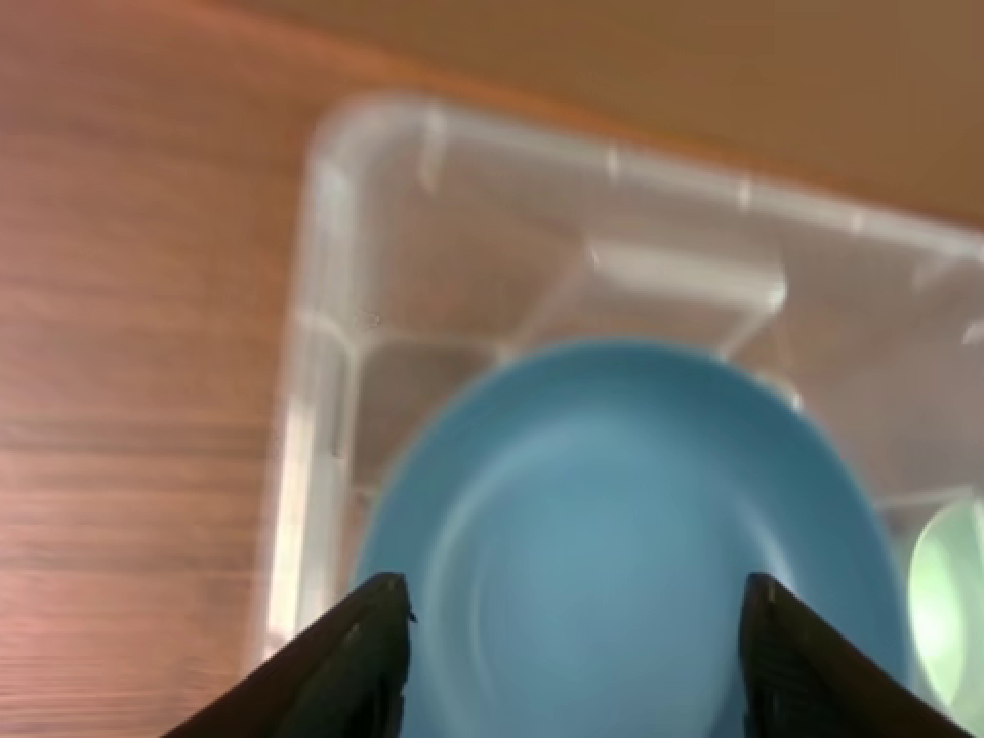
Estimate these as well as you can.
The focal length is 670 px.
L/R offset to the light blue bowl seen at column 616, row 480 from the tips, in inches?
right by 0.6 inches

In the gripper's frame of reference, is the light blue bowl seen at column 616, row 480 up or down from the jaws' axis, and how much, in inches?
down by 3.7 inches

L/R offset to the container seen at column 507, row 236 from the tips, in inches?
left by 1.0 inches

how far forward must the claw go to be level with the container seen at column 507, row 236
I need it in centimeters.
16.6 centimeters

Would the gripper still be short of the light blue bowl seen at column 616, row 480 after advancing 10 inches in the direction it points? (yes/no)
no

